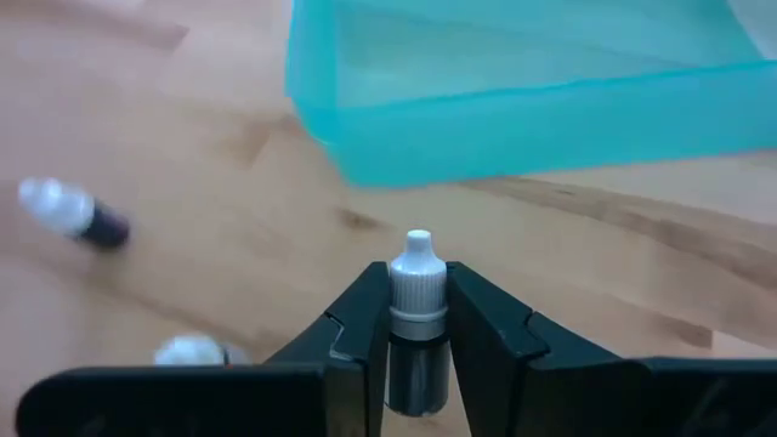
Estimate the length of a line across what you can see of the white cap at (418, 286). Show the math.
True size ≈ 2.8 cm
Edges: (418, 230), (418, 340)
Apparent size = 340 - 230 = 110 px
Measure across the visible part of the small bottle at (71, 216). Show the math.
True size ≈ 2.1 cm
Edges: (65, 234), (81, 190)
Apparent size = √((81 - 65)² + (234 - 190)²) = 47 px
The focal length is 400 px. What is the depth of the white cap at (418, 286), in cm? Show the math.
Depth = focal length × true size / apparent size = 400 × 2.8 / 110 = 10.2 cm
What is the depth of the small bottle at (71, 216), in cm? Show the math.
Depth = focal length × true size / apparent size = 400 × 2.1 / 47 = 17.9 cm
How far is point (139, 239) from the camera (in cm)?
19.6
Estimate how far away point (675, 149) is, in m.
0.19
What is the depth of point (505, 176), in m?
0.20
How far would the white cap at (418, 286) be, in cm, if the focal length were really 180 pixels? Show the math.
Depth = focal length × true size / apparent size = 180 × 2.8 / 110 = 4.6 cm
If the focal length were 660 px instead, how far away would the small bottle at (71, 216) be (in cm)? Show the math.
Depth = focal length × true size / apparent size = 660 × 2.1 / 47 = 29.5 cm
